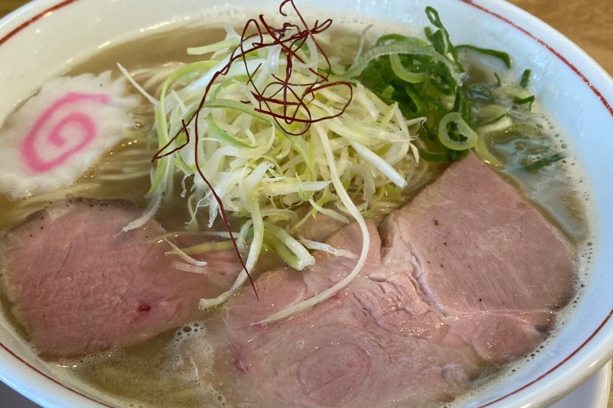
### What's the grasp width for the shredded white leek (centimetres)? Digits only.
9.1

### What's the overall length of the pink pork slice at 396,312 (centimetres)? Digits only.
11.2

### What distance is the pink pork slice at 396,312 from the camera at (centimetres)? Digits only.
33.7

